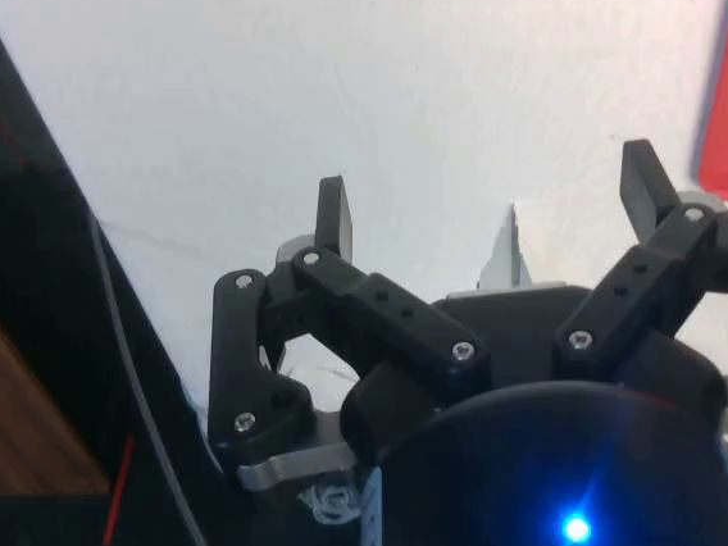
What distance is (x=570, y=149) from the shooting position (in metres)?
0.650

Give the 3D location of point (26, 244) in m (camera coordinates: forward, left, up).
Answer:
(1.540, 0.659, 0.056)

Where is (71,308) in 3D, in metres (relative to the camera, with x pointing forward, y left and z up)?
(1.688, 0.628, -0.076)

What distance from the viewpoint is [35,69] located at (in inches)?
24.21

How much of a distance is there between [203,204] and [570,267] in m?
0.356

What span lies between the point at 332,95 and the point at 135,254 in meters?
0.281

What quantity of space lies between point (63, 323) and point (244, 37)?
1315 millimetres

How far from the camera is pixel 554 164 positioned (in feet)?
2.175

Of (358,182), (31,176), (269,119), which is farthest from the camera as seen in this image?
(31,176)

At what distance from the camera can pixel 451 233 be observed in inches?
28.78

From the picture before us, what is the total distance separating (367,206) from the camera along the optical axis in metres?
0.709

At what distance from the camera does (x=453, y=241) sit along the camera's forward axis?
738 millimetres

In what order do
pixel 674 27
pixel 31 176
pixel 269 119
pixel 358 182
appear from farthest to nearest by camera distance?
pixel 31 176, pixel 358 182, pixel 269 119, pixel 674 27

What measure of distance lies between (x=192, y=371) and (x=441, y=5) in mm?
543

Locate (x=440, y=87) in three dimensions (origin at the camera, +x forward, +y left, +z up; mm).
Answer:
(610, -59, 144)

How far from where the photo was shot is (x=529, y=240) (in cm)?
72.9

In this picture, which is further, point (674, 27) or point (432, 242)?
point (432, 242)

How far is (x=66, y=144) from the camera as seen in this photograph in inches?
26.45

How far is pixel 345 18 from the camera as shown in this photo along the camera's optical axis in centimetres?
56.8

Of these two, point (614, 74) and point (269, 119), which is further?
point (269, 119)

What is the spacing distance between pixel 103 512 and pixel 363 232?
3.264 feet

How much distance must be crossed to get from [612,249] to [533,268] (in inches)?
2.96

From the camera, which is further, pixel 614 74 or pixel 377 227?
pixel 377 227
